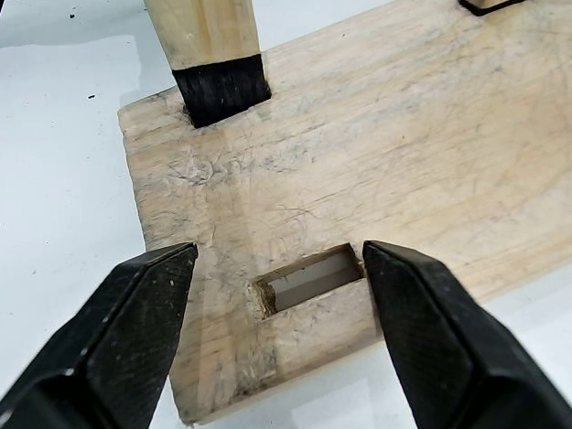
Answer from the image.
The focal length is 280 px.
For my depth test, please say which of the point at <333, 61> and the point at <364, 155> is the farther object.
Answer: point at <333, 61>
For my depth test, please say which of the point at <480, 112> and the point at <196, 332> is the farther object.
Answer: point at <480, 112>
For my depth test, please say which of the point at <212, 85> and the point at <339, 348> is the farther object.
Answer: point at <212, 85>
Need depth of the point at <243, 337> from the camera. In centimeters, please.
Answer: 8.8
